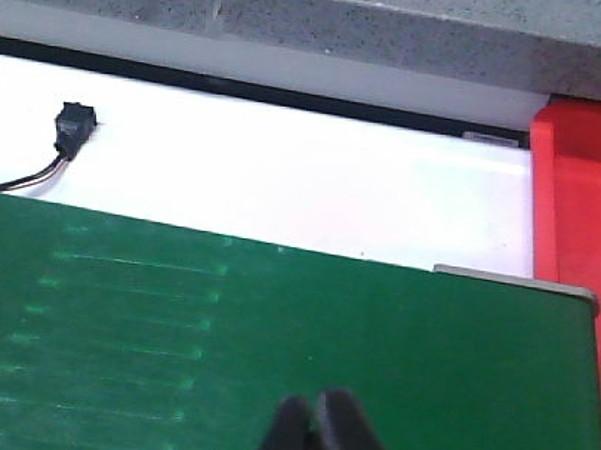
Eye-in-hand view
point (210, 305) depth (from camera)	32.7 centimetres
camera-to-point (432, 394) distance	30.4 centimetres
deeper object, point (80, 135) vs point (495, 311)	Point (80, 135)
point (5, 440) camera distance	28.3 centimetres
